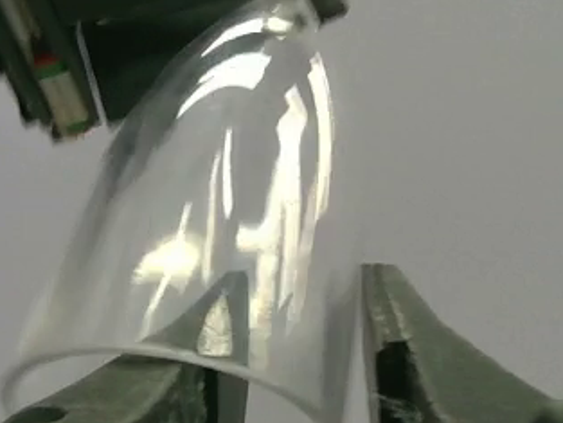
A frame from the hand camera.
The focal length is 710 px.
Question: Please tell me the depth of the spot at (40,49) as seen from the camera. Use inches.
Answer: It's roughly 7.5 in from the lens.

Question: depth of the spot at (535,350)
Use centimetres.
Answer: 59.8 cm.

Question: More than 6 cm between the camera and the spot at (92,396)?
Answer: Yes.

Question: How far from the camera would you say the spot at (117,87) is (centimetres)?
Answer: The spot at (117,87) sits about 20.8 cm away.

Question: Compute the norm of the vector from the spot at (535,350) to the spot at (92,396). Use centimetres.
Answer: About 57.6 cm.

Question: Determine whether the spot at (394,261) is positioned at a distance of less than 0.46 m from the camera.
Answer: No.

